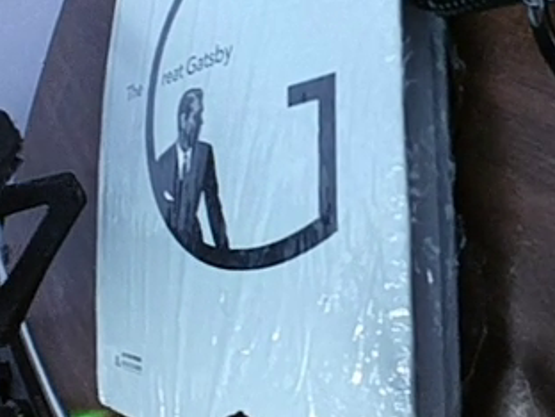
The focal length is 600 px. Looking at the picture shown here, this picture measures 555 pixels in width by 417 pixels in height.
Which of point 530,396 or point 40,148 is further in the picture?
point 40,148

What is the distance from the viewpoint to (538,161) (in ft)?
0.384

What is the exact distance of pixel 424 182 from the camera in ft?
0.400

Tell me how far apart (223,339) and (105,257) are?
7.8 centimetres

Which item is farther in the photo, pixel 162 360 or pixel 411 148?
pixel 162 360

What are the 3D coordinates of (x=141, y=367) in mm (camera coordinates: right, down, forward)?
(-47, 54, 199)

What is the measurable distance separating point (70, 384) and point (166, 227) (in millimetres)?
161

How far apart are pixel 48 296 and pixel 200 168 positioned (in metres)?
0.196

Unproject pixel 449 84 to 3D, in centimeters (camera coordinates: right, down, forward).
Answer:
(3.8, -2.8, 12.9)

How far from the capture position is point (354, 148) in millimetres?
130

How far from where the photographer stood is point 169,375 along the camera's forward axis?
18.5 centimetres

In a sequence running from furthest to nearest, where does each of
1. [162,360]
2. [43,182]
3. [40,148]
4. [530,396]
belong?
1. [40,148]
2. [43,182]
3. [162,360]
4. [530,396]

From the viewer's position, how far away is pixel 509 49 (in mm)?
124

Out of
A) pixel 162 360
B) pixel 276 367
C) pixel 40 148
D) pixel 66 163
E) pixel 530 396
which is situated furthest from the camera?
pixel 40 148

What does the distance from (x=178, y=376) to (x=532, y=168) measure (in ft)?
0.396

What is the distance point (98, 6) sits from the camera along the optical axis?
30.7 cm

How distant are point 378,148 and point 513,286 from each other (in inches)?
1.62

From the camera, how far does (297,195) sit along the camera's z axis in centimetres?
14.3

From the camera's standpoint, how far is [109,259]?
22.0 centimetres

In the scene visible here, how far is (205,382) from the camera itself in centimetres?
17.0

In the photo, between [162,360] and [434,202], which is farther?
[162,360]

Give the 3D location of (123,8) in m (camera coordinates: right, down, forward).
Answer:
(-0.065, -0.079, 0.233)

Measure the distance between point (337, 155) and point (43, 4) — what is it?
32.8 cm
